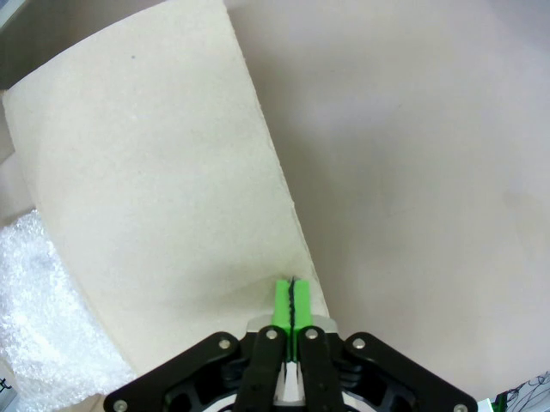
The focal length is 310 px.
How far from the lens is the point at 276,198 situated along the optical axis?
0.136 m

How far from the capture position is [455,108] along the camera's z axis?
178 mm

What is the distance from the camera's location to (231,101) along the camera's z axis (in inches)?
4.80

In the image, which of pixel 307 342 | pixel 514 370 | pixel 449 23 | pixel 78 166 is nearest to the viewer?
pixel 307 342

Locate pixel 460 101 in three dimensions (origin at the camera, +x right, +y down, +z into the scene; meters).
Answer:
(0.127, -0.077, 0.175)

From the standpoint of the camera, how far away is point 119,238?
0.452 feet

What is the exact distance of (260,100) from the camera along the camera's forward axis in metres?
0.193

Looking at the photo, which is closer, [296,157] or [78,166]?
[78,166]

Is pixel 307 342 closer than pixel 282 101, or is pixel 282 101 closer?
pixel 307 342

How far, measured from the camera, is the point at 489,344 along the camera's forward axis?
0.243 metres

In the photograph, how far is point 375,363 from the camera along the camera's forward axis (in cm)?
9.2

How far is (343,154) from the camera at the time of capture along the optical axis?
0.656 feet

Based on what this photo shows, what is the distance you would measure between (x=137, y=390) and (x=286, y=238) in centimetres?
9.1

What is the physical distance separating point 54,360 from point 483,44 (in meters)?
0.542

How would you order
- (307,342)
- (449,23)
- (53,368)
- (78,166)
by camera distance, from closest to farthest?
(307,342)
(78,166)
(449,23)
(53,368)

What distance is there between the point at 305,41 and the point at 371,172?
0.098 metres

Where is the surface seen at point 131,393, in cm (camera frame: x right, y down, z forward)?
(-4.5, 5.6, 7.6)

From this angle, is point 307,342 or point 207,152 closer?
point 307,342

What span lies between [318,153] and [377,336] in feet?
0.557

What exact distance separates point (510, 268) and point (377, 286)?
0.127 meters

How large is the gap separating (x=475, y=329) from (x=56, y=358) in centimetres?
47.8

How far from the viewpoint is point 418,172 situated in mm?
197

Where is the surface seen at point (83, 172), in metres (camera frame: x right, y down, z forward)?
(-0.092, -0.020, 0.127)
